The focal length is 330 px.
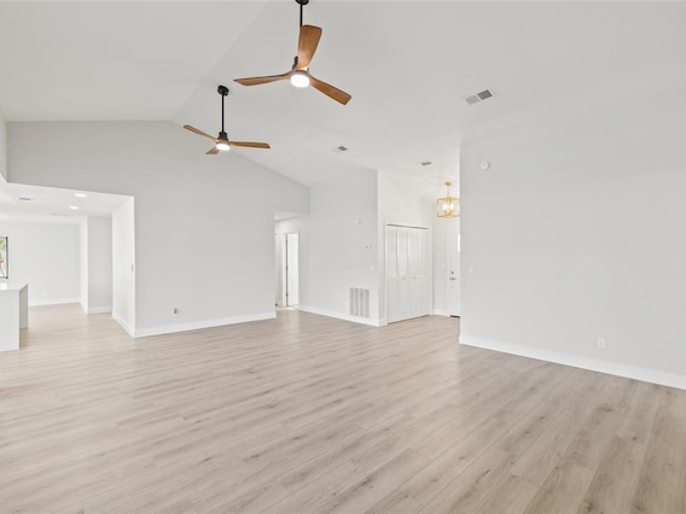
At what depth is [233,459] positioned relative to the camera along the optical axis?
2.36 metres

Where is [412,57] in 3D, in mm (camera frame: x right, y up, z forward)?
(757, 2157, 3494)

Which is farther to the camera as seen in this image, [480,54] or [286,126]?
[286,126]

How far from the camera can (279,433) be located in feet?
8.82

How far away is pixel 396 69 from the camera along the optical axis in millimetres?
3718

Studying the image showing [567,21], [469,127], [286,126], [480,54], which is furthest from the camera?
[286,126]

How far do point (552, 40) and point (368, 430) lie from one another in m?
3.88

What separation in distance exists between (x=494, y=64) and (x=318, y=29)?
2.01 m

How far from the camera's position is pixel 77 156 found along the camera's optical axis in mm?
5573

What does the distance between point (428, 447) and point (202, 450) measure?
169cm

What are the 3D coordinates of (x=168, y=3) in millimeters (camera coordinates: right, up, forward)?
(-1555, 2279, 3012)

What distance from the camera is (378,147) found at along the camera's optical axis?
571cm

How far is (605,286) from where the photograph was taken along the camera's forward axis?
3869 mm

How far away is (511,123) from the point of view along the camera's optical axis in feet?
14.3

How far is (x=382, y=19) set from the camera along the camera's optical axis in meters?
3.13

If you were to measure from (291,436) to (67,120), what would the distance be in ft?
19.8

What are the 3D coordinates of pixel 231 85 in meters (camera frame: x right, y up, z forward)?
(-1.61, 2.50, 4.84)

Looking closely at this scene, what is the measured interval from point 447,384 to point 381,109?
12.1 feet

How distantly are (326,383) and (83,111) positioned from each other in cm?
539

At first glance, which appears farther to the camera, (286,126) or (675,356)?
(286,126)

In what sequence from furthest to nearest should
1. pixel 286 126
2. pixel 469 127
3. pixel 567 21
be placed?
pixel 286 126 → pixel 469 127 → pixel 567 21

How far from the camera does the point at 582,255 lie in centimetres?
405

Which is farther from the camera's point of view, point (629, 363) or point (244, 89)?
point (244, 89)
